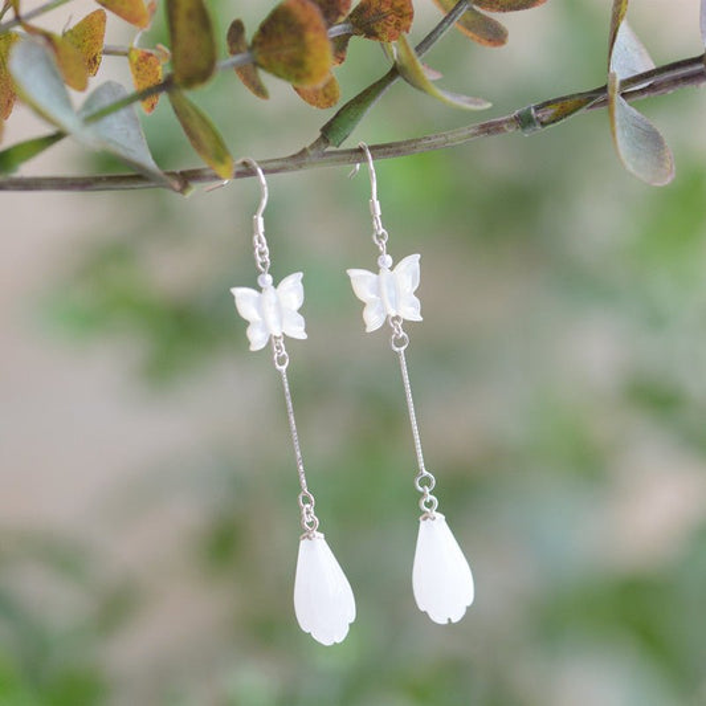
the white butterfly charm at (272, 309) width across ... 0.011 m.
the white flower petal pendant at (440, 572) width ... 0.009 m.
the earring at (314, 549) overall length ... 0.072 m.
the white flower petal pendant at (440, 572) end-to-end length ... 0.016 m.
